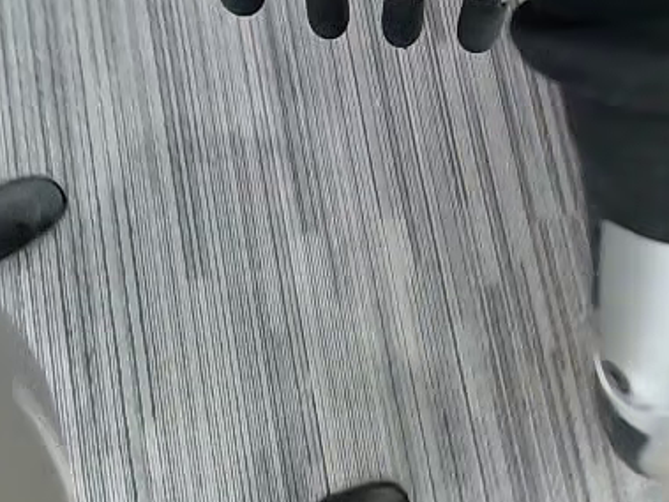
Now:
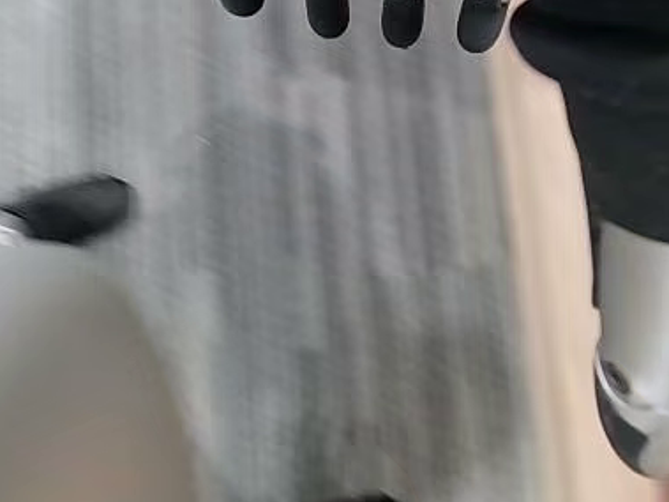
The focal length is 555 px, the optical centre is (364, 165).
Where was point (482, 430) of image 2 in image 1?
hidden
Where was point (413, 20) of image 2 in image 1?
on the gripper
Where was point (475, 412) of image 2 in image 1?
hidden
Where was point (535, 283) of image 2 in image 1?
out of view
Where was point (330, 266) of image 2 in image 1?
[502, 219]
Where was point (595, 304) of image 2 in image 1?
on the gripper
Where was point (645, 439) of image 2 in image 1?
on the gripper
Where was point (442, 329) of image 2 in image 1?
hidden
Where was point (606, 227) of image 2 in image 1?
on the gripper
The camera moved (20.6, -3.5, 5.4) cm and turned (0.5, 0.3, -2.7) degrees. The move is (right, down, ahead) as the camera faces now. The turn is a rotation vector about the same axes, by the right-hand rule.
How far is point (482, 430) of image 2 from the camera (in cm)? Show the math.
Match in image 1: hidden, so can't triangulate
Estimated depth ≈ 67.3 cm
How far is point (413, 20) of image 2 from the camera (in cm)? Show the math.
Match in image 1: it moves with the camera, so can't triangulate
Estimated depth ≈ 19.2 cm
